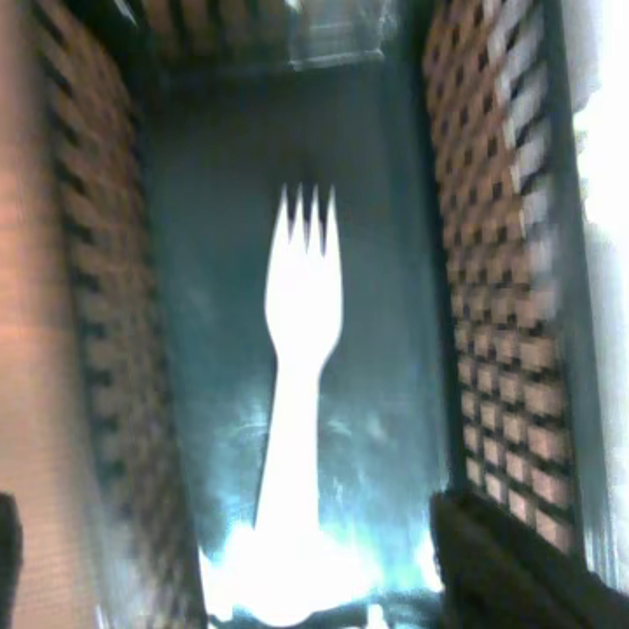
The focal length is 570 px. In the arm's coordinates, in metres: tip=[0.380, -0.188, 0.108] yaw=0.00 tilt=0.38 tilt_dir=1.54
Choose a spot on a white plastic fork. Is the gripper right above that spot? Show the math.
White plastic fork: pixel (303, 269)
Where the gripper would land: (238, 381)
Gap right in the image ≈ 0.023 m
Gap up in the image ≈ 0.042 m
Image right, in the arm's axes = (cos(yaw), sin(yaw)) = (cos(0.00), sin(0.00)) = (1.000, 0.000)
Image up, in the arm's axes = (-sin(yaw), cos(yaw)) = (0.000, 1.000)
Move = gap right * image right + gap up * image up = 0.023 * (1.000, 0.000) + 0.042 * (0.000, 1.000) = (0.023, 0.042) m
Goal = tip + move = (0.380, -0.188) + (0.023, 0.042) = (0.403, -0.146) m
Distance to move = sqrt(0.023^2 + 0.042^2) = 0.048 m
Lined up (within 0.02 m)? 0.048 >= 0.02, so no
